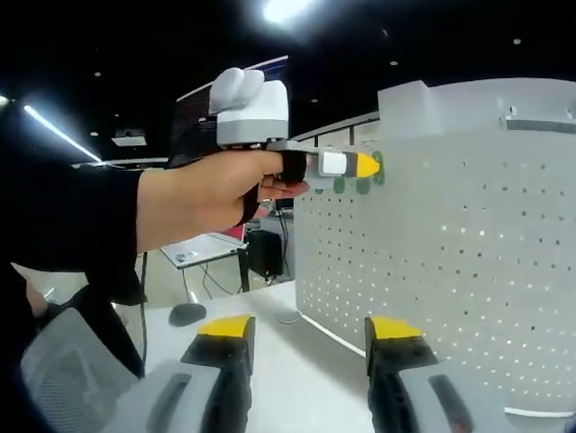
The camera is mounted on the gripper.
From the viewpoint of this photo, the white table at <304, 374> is 0.290 meters away.
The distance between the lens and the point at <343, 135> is 4.027 meters.
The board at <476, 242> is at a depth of 0.170 meters.
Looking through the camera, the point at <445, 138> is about 0.193 meters away.
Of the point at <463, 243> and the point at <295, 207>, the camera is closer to the point at <463, 243>.
